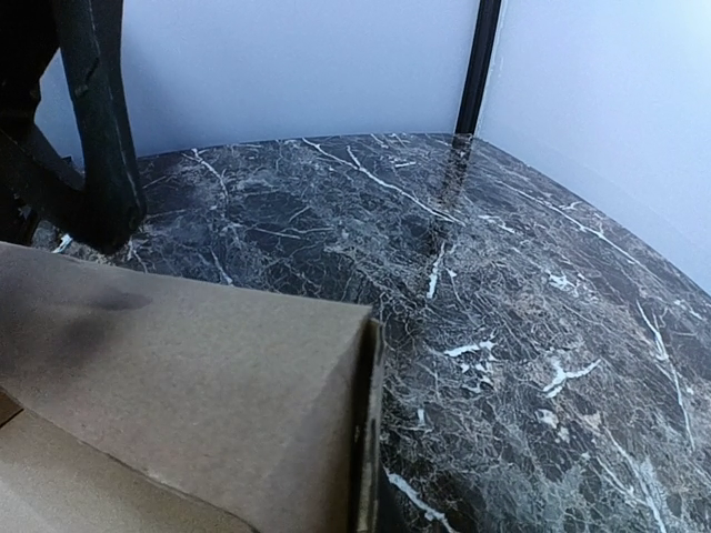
**Okay, the point at <100, 177> versus the point at <586, 142>: which one's closer to the camera?**
The point at <100, 177>

**Along the viewing direction, how far away is the point at <659, 182>?**
40.0 cm

**how far away is the point at <610, 401> from the camera in this shot**
20.7 cm

**Checking: how far is the point at <453, 64> from my camera right now?**
64.4 cm

